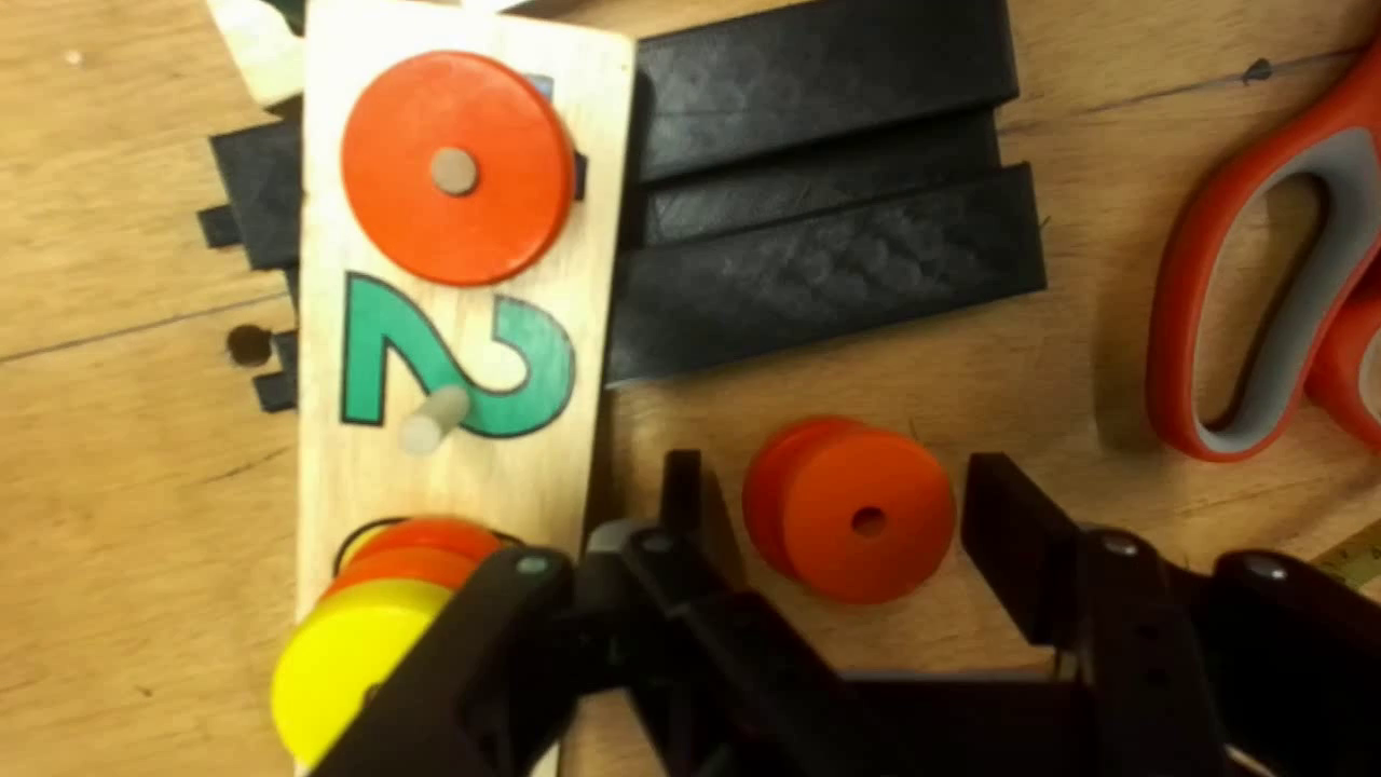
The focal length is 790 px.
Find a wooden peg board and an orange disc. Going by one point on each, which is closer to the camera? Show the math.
Wooden peg board: at (505, 476), depth ≈ 15.0 cm
Orange disc: at (448, 104), depth ≈ 12.5 cm
Comparison: 12.5 < 15.0
Answer: orange disc
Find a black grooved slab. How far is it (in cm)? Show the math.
Pixel: (730, 298)
Edge pixels: (804, 219), (831, 337)
Size in pixels = √((831 - 804)² + (337 - 219)²) = 121 px
True size ≈ 2.4 cm
Depth = focal length × true size / size in pixels = 790 × 2.4 / 121 = 15.7 cm
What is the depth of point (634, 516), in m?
0.180
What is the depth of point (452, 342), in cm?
14.3
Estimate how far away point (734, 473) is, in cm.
17.9
